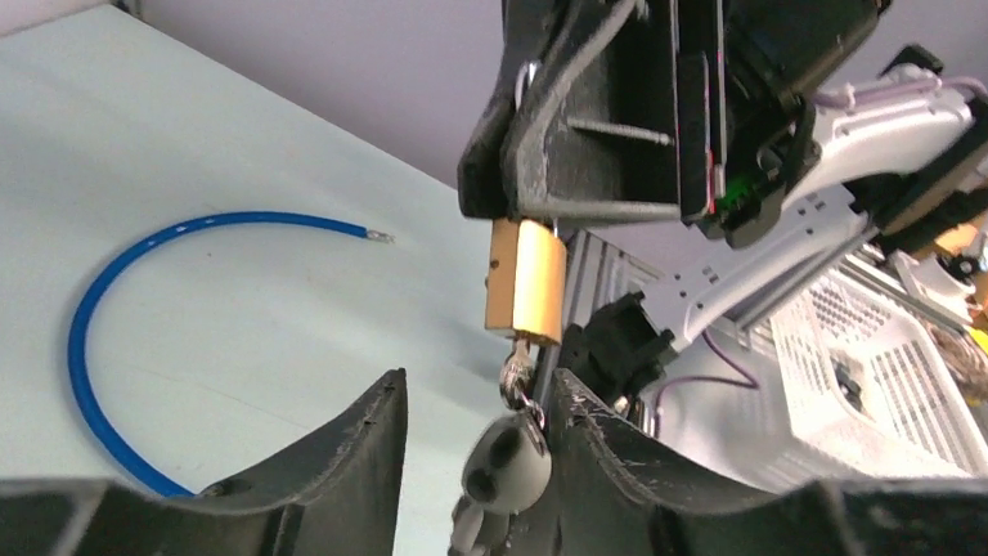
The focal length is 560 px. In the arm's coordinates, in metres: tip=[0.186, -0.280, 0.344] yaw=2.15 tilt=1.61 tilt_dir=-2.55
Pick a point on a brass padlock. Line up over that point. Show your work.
Brass padlock: at (526, 267)
Where the gripper would land: (477, 380)
Gap right in the picture ≈ -0.003 m
Gap up in the picture ≈ 0.006 m
Picture right, in the arm's axes = (cos(yaw), sin(yaw)) = (cos(2.15), sin(2.15)) = (-0.547, 0.837)
Picture up, in the arm's axes = (-sin(yaw), cos(yaw)) = (-0.837, -0.547)
Move = gap right * picture right + gap up * picture up = -0.003 * (-0.547, 0.837) + 0.006 * (-0.837, -0.547) = (-0.003, -0.006) m
Target = tip + move = (0.186, -0.280) + (-0.003, -0.006) = (0.183, -0.286) m
Distance to move = sqrt((-0.003)^2 + (-0.006)^2) = 0.007 m
Already lined up (within 0.02 m)? 0.007 < 0.02, so yes
